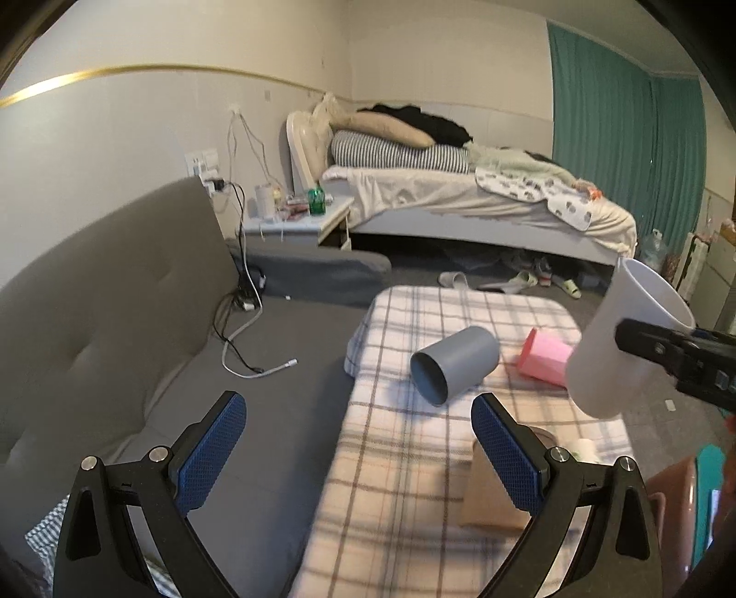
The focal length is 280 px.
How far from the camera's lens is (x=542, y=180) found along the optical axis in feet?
4.237

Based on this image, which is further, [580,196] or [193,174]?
[580,196]

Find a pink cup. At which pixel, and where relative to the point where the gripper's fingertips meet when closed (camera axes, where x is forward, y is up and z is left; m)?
(544, 358), offset (0.174, -0.022, -0.241)

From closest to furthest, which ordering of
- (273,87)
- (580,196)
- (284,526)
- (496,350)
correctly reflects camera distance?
(496,350), (284,526), (273,87), (580,196)

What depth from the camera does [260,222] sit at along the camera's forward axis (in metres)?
1.090

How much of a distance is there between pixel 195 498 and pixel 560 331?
54.2 cm

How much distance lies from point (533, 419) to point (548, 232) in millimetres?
1382

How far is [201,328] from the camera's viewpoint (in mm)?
727

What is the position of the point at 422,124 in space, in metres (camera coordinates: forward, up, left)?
(1.378, 1.128, -0.387)

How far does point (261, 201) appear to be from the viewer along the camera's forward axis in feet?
3.639

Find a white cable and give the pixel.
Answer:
[267, 372]

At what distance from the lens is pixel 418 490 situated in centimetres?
23.8

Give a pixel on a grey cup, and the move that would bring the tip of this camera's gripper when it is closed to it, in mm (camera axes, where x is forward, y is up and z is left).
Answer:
(452, 365), offset (164, -21, -104)

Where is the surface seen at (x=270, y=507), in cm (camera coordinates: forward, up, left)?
(38.9, -33.2, 15.0)

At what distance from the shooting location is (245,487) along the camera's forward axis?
0.415m

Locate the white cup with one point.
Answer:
(601, 359)

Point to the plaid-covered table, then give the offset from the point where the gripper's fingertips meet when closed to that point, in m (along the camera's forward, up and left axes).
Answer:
[400, 483], offset (0.116, -0.135, -0.043)

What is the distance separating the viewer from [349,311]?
83.2cm

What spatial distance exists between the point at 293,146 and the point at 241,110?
0.398 metres

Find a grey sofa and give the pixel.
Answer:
(115, 294)

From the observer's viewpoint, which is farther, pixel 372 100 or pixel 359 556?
pixel 372 100

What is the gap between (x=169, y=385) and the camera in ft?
1.952

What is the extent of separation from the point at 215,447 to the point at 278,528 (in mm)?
426
